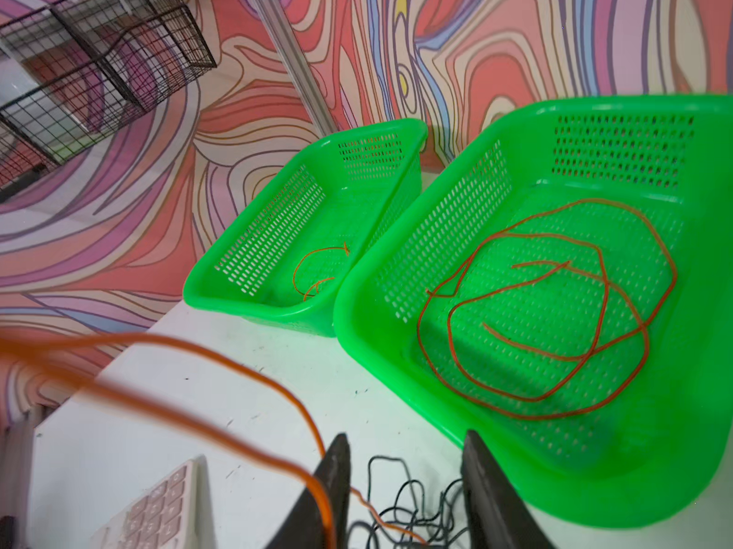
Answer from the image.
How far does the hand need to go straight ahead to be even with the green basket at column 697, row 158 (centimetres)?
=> 26.7
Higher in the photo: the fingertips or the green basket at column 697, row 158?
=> the green basket at column 697, row 158
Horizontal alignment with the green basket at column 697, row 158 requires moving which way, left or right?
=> right
